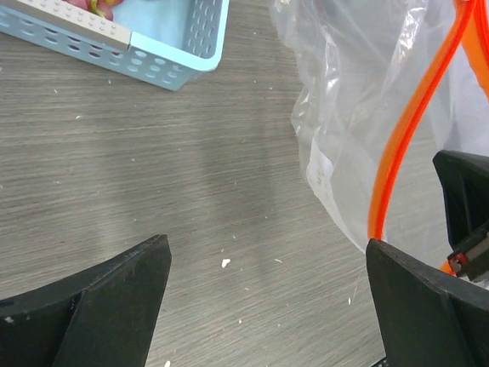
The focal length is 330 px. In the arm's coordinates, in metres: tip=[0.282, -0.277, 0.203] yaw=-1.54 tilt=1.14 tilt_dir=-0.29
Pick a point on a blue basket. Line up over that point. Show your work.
Blue basket: pixel (150, 55)
Going straight down, the gripper lands at: (153, 249)
Gap right in the image: about -0.031 m
Gap up in the image: about 0.143 m
Image right, in the arm's axes = (cos(yaw), sin(yaw)) = (cos(-1.54), sin(-1.54)) = (0.031, -1.000)
Image up, in the arm's axes = (-sin(yaw), cos(yaw)) = (1.000, 0.031)
Move = gap right * image right + gap up * image up = -0.031 * (0.031, -1.000) + 0.143 * (1.000, 0.031) = (0.142, 0.035) m
Target = tip + move = (0.282, -0.277) + (0.142, 0.035) = (0.424, -0.242) m
Distance to move = sqrt(0.142^2 + 0.035^2) = 0.146 m
Lined up before the move (within 0.02 m)? 0.146 >= 0.02, so no
